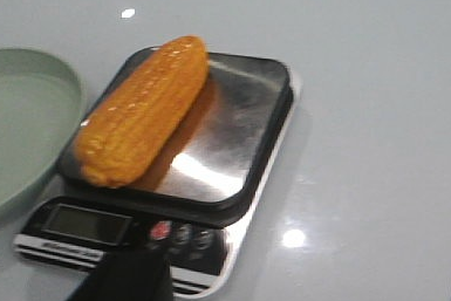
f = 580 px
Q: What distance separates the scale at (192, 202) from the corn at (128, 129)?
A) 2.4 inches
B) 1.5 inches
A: A)
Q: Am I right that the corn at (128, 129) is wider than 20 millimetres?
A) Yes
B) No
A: A)
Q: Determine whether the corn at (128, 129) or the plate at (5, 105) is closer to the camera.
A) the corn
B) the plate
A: A)
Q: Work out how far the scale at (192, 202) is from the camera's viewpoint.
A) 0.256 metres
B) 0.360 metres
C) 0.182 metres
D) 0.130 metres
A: B)
